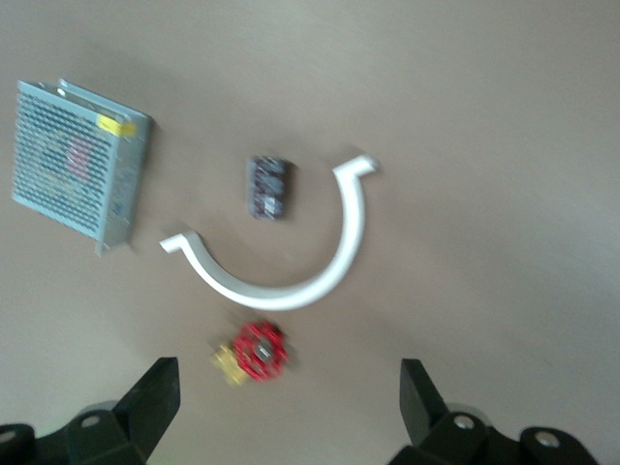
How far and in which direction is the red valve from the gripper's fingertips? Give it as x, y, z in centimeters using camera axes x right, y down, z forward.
(-3.6, 3.8, 16.6)
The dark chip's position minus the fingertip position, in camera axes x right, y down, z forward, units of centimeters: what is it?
(-2.4, -10.1, 13.0)
